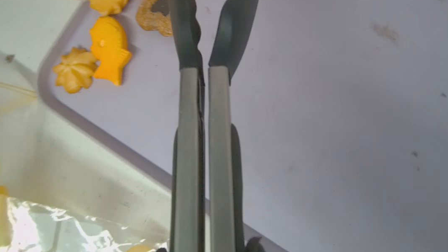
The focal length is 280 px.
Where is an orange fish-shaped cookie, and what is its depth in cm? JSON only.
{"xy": [108, 34], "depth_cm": 26.3}
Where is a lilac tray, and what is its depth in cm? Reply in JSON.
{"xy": [396, 75], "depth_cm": 23.3}
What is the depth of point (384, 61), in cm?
23.7
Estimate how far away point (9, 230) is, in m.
0.20
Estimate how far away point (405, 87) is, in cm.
22.9
